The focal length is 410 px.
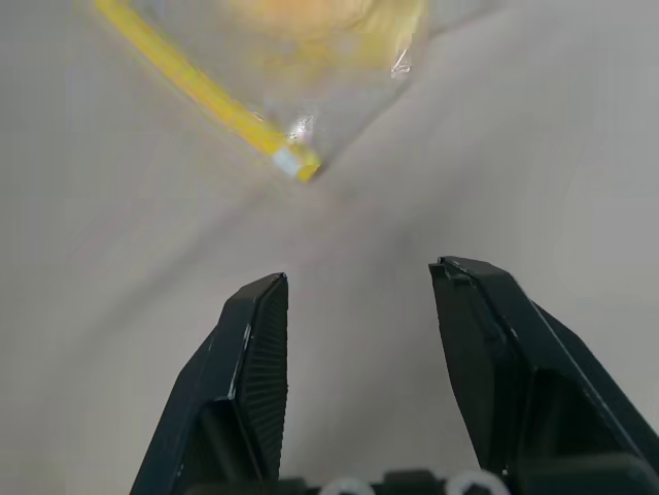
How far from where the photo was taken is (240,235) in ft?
0.54

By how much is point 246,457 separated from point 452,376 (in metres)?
0.04

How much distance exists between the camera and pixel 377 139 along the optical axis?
0.601 ft

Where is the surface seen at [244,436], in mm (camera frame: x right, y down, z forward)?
(-12, 29, 62)

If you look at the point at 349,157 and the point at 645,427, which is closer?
the point at 645,427

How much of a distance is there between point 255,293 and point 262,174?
108 mm

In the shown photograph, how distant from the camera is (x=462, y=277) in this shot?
0.254 ft

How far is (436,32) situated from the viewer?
8.13 inches

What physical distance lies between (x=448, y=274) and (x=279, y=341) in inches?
1.51

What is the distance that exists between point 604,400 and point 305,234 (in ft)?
0.39

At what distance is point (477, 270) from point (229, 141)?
13.9 cm

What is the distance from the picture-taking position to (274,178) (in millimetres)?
176

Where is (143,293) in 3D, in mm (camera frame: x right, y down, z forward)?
(-68, 18, 151)

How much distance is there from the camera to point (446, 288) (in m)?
0.09

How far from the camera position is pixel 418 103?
7.50 inches

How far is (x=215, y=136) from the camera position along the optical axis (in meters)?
0.18

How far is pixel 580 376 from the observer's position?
6.0cm

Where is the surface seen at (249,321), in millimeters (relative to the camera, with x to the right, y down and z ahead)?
(-13, 13, 71)

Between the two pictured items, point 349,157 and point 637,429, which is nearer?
point 637,429
